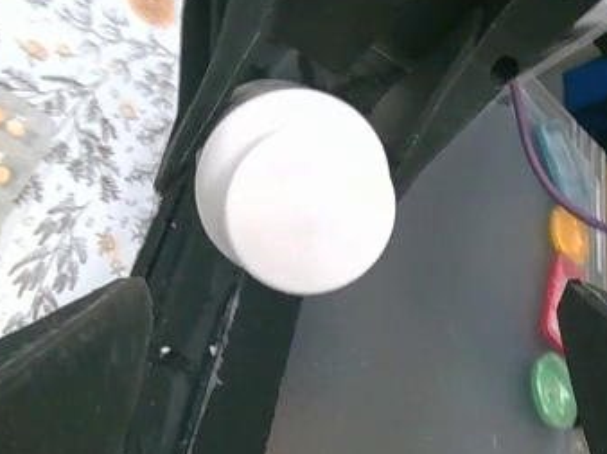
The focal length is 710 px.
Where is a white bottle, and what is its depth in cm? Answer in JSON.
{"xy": [293, 176], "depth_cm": 15.5}
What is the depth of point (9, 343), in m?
0.103
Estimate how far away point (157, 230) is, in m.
0.466
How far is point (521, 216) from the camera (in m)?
0.808
